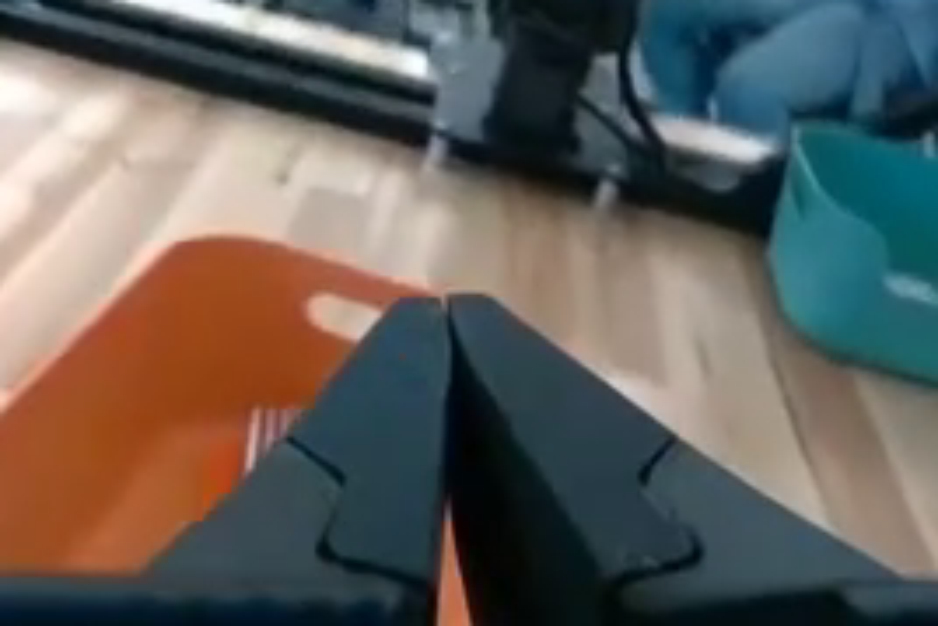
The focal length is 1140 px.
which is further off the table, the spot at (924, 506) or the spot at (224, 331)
spot at (224, 331)
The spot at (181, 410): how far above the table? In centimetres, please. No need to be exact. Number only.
2
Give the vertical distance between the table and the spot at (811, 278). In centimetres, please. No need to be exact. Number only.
3
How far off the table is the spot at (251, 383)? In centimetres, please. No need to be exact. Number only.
3
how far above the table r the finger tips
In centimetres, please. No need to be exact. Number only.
22
